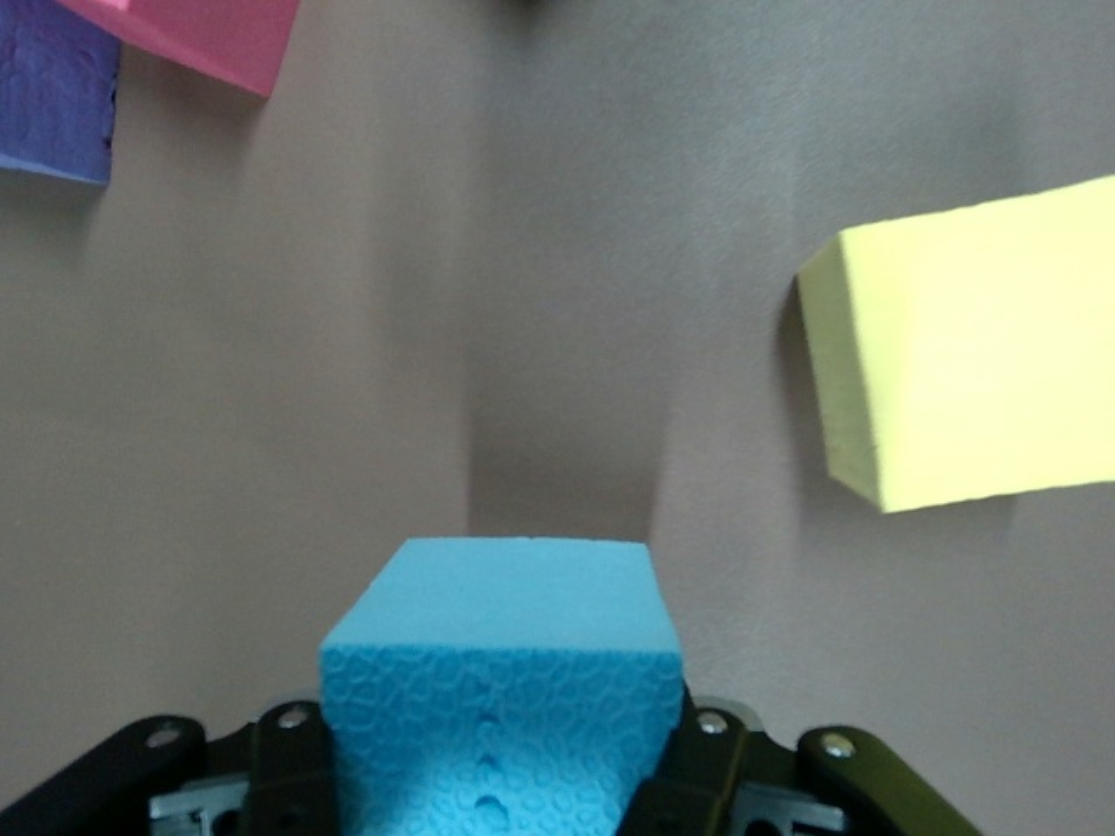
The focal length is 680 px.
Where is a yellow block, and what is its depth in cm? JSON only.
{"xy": [962, 323], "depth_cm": 14.5}
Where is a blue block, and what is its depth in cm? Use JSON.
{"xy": [500, 678], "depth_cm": 10.6}
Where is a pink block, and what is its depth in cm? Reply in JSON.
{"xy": [230, 39], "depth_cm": 20.5}
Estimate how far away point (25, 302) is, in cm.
25.4
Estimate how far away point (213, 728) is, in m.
0.26
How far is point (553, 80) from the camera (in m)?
0.21
